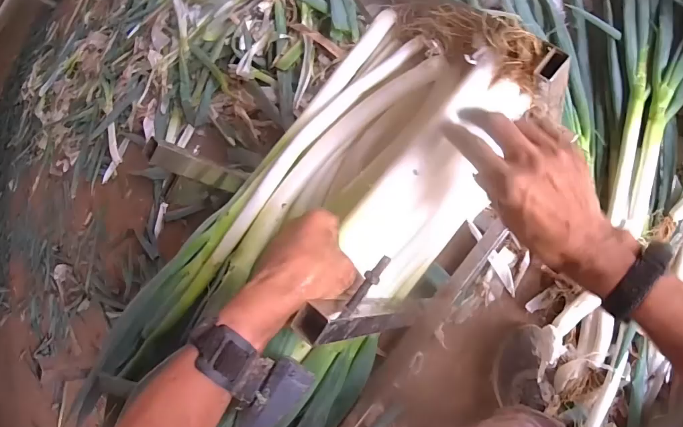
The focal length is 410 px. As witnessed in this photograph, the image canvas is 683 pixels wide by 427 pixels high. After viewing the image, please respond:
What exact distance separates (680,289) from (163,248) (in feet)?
3.57

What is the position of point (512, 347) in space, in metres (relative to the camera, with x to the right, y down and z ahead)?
(0.273, 0.213, 0.597)

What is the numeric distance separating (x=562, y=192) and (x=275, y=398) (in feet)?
0.84

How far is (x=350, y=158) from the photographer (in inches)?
20.79

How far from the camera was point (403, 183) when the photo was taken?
369 mm

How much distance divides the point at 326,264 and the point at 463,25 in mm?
315

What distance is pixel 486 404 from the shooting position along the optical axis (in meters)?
0.60

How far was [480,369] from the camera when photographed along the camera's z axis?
62.6 centimetres

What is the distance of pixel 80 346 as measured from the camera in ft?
3.80

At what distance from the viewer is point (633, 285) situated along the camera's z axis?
238 millimetres

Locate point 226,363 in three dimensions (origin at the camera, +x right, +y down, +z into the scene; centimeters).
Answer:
(-8.0, 9.4, 25.3)

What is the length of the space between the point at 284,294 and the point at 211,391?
8.6 centimetres

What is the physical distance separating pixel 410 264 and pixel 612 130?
1.464 feet

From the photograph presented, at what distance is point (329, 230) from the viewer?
13.60 inches

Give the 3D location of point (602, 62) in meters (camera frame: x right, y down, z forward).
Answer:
(0.462, -0.308, 0.626)

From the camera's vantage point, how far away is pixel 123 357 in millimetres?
508

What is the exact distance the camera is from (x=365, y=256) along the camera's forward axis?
37.9 centimetres
